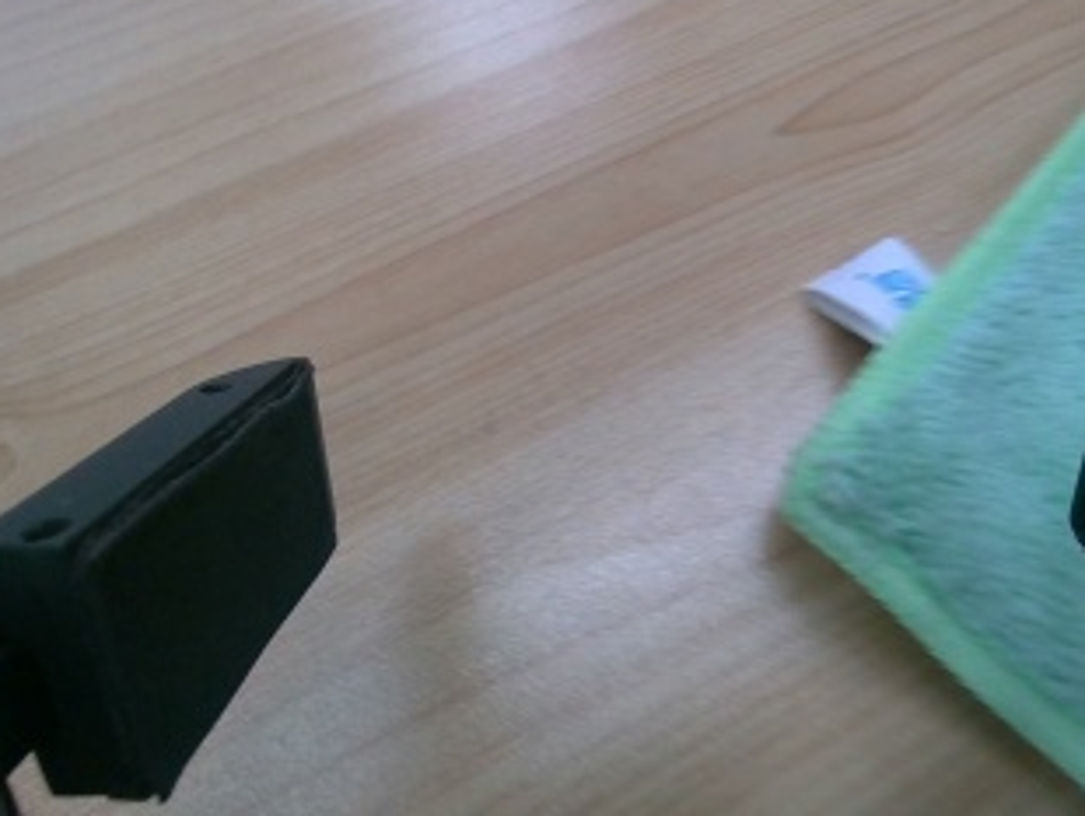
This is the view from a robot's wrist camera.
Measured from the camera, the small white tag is 14.0 cm away.
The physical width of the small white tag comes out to 1.4 cm.
